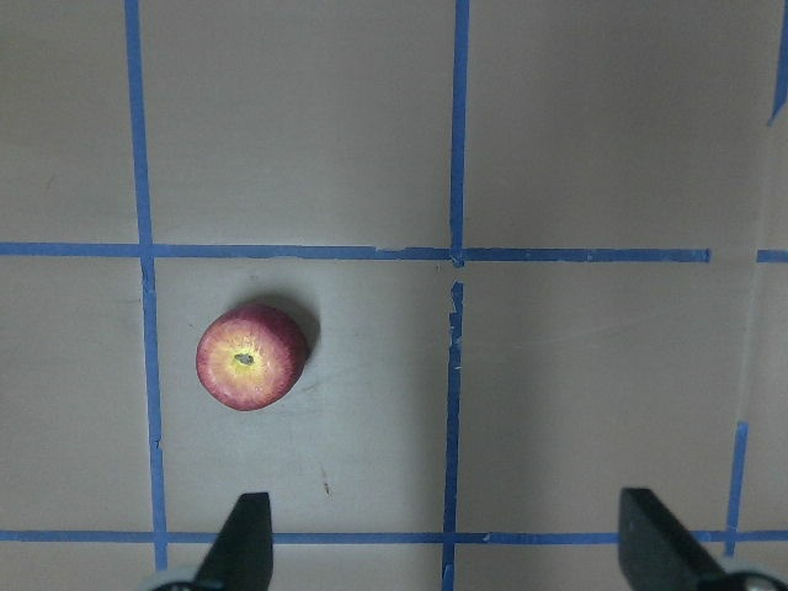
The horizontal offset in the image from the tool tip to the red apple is 11.3 cm to the left.
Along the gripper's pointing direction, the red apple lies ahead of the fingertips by 23.1 cm.
